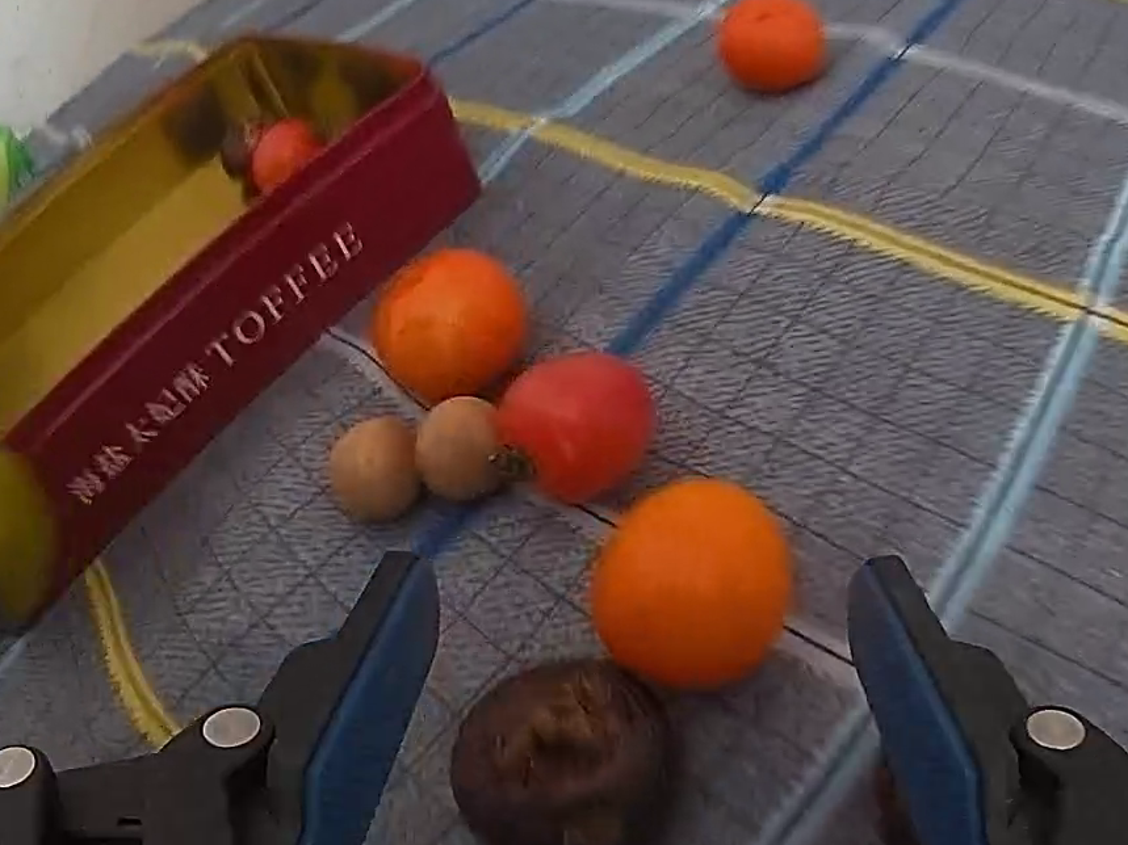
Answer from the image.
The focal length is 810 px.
If the robot picked up the orange at 690,581 and carried it over to the dark brown fruit at 566,748, would it move up or down in the image?
down
Would a finger opening of 2.1 cm be wide enough for the orange at 690,581? True or false?
false
